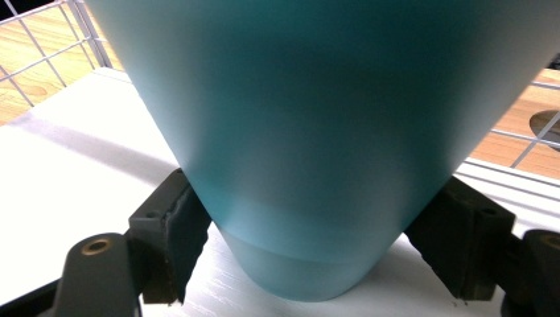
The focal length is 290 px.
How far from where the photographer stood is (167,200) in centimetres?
7.3

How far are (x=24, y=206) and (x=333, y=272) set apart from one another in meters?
0.16

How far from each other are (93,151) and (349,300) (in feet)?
0.52

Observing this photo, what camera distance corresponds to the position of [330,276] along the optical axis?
0.07 metres

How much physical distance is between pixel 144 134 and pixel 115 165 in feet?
0.09

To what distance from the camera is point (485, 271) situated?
6.7cm

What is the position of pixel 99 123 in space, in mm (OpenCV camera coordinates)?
(-115, -22, 182)

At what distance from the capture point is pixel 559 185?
0.15m

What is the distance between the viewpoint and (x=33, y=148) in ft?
0.55

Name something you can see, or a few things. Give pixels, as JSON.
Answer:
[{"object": "teal cup", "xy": [291, 144]}]

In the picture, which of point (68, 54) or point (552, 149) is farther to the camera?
point (68, 54)

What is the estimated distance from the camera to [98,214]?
0.14m

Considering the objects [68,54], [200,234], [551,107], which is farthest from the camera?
[68,54]

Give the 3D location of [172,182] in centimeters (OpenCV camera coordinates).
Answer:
(-3.1, 0.7, 8.2)

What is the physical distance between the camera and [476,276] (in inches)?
2.66

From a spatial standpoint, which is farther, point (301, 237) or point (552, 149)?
point (552, 149)

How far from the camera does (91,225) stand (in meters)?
0.13

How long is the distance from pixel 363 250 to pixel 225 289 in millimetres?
69
